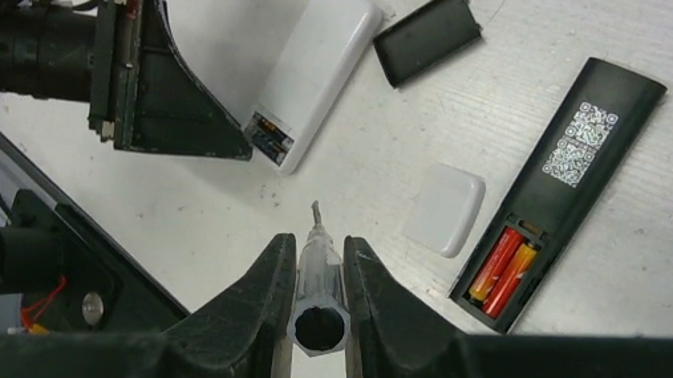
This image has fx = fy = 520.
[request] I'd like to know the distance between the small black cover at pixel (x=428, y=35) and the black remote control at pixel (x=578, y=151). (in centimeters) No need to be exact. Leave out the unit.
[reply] 12
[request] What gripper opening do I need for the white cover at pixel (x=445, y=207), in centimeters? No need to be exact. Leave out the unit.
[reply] 4
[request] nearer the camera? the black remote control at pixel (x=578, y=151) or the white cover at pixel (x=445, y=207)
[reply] black remote control
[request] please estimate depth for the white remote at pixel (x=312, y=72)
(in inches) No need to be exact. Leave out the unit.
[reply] 14
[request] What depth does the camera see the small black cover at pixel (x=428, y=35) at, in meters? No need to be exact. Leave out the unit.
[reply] 0.32
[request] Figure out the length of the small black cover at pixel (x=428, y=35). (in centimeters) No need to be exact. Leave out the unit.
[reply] 6
